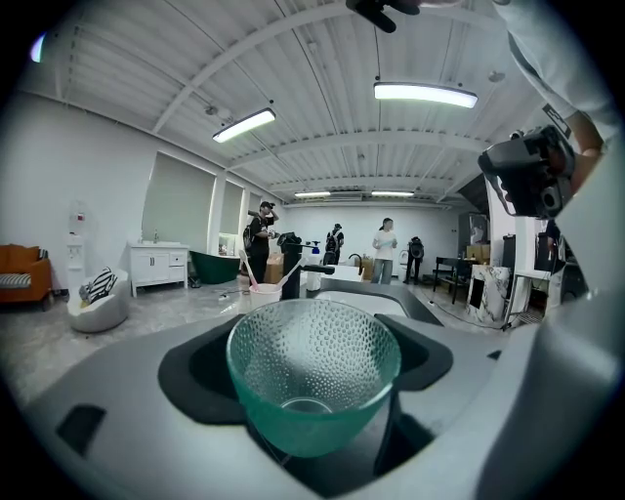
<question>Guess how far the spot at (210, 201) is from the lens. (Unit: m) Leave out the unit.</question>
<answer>3.08</answer>
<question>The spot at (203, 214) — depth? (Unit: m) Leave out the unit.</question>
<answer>2.95</answer>
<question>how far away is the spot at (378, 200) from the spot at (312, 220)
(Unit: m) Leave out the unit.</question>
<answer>2.42</answer>
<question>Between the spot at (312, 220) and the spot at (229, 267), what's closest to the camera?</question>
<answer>spot at (229, 267)</answer>
